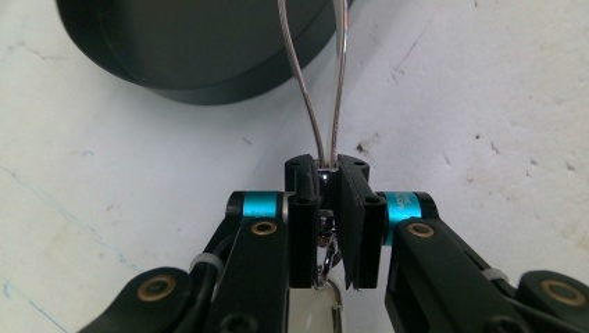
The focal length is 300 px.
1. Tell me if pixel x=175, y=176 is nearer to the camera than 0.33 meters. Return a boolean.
true
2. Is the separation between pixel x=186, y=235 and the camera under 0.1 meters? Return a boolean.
false
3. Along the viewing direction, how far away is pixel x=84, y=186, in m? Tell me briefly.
Roughly 0.172 meters from the viewpoint.
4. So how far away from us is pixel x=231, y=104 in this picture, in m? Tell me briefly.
Approximately 0.159 meters.
